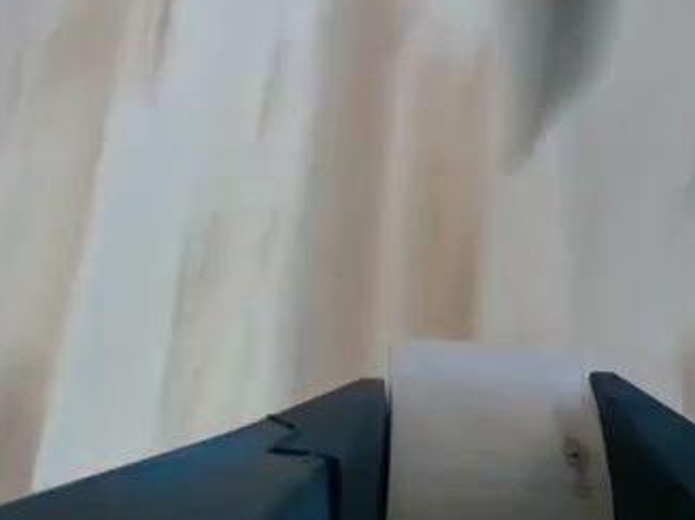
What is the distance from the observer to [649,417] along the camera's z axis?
0.084 m

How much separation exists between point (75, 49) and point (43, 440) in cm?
18.6

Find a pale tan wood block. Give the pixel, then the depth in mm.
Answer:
(489, 499), 85 mm

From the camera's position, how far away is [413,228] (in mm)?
315

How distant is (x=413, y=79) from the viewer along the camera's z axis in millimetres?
345

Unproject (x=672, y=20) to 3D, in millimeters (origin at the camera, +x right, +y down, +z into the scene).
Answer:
(175, -129, 359)

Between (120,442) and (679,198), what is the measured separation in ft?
0.898

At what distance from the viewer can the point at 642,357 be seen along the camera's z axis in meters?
0.292

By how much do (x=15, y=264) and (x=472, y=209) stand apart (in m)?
0.202

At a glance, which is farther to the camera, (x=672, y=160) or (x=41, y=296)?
(x=672, y=160)

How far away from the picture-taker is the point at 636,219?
0.316 meters

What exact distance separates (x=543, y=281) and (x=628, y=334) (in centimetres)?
4.5

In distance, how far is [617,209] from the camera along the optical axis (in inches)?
12.53

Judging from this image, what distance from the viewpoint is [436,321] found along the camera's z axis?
299 millimetres

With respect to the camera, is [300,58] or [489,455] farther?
[300,58]

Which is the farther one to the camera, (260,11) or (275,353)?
(260,11)

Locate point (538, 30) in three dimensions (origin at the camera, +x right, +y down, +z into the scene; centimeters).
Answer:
(10.0, -11.9, 35.5)

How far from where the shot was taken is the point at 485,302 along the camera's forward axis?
0.302 metres
